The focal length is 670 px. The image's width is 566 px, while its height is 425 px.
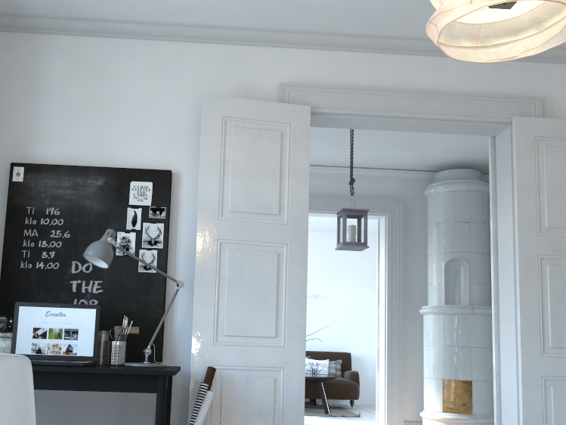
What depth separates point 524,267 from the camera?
409cm

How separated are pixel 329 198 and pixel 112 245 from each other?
3985 mm

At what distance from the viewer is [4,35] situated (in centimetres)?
410

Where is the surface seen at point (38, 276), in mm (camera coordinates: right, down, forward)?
(-1414, 368, 3787)

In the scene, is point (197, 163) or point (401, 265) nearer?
point (197, 163)

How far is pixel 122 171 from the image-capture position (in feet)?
13.0

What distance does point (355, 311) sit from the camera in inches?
436

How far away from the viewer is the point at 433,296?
6.83 m

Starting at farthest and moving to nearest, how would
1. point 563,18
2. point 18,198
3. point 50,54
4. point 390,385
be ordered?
1. point 390,385
2. point 50,54
3. point 18,198
4. point 563,18

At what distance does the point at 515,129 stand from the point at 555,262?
2.77 feet

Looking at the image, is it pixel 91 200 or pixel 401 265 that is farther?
pixel 401 265

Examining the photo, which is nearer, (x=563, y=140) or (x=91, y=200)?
(x=91, y=200)

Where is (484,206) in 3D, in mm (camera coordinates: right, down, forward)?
(2022, -60, 6893)

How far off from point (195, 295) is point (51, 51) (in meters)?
1.77

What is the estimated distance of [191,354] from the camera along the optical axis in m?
3.68

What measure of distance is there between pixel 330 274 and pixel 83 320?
794 cm

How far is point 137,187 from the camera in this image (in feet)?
13.0

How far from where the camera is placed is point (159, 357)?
377 cm

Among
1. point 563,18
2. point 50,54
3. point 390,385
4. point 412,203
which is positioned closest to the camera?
point 563,18

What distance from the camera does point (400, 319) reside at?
7.05m

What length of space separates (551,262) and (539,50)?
2.77 metres

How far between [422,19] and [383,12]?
25 centimetres

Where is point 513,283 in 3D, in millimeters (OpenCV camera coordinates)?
(1406, 434, 4166)
